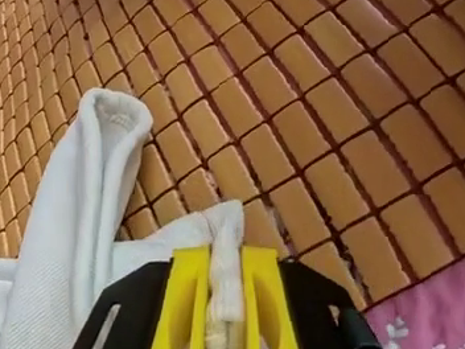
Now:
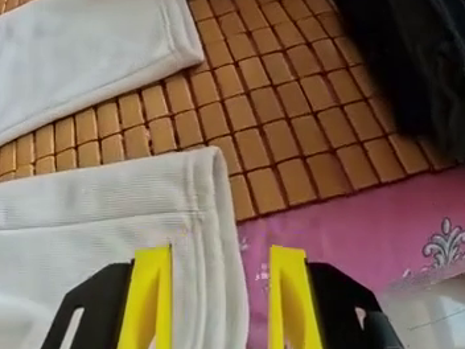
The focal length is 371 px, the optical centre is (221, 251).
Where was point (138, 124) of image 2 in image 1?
[193, 168]
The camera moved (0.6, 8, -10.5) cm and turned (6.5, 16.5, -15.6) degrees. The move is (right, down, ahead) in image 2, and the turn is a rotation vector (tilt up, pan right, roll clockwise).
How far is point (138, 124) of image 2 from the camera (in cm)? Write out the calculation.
Match in image 1: (193, 168)
Lens distortion: too large to triangulate
Depth by eye ≈ 33.5 cm
